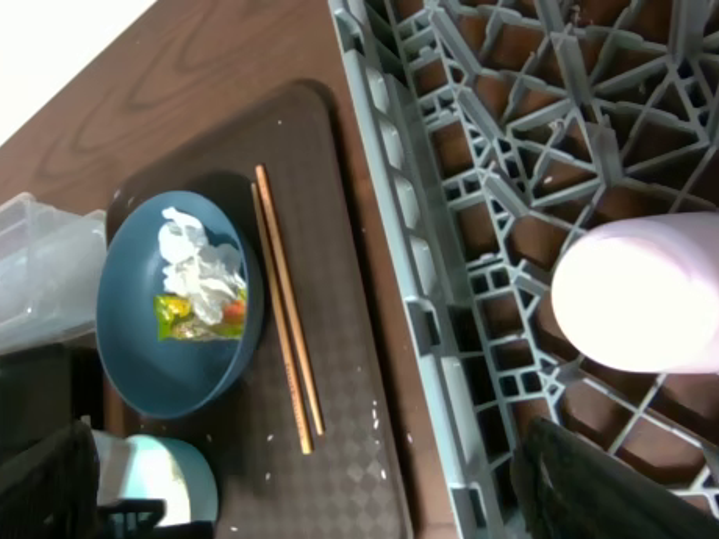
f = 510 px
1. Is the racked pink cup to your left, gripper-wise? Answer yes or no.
No
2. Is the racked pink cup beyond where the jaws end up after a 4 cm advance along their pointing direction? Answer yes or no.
Yes
